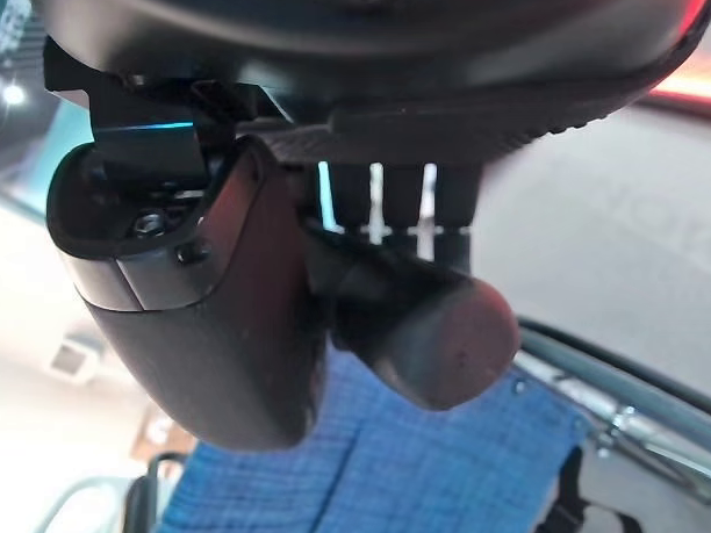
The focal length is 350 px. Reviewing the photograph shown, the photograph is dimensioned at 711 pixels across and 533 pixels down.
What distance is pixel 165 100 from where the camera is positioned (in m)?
0.053

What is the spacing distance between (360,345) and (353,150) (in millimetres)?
40

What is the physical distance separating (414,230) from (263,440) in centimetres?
8.1

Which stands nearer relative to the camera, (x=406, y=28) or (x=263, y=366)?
(x=406, y=28)

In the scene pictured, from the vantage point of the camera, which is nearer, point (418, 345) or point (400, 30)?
point (400, 30)

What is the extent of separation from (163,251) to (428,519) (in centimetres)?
25.7

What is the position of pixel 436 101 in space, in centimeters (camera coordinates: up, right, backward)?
(2.5, 1.2, -5.2)

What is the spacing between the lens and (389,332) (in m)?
0.068

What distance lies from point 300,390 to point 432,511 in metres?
0.214

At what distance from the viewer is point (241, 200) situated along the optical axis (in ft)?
0.188

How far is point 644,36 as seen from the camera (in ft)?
0.153

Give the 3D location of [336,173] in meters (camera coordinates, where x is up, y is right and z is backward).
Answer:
(0.031, -0.007, -0.116)

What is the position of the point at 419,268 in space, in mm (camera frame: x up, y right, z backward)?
(-1, 14, -75)

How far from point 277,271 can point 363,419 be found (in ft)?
0.522

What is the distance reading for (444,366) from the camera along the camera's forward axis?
67 mm

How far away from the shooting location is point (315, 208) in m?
0.121

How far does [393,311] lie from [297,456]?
0.143 m

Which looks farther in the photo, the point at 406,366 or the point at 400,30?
the point at 406,366

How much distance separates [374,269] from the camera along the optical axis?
80 millimetres

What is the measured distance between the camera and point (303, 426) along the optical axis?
0.253ft

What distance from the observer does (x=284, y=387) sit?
0.070 metres
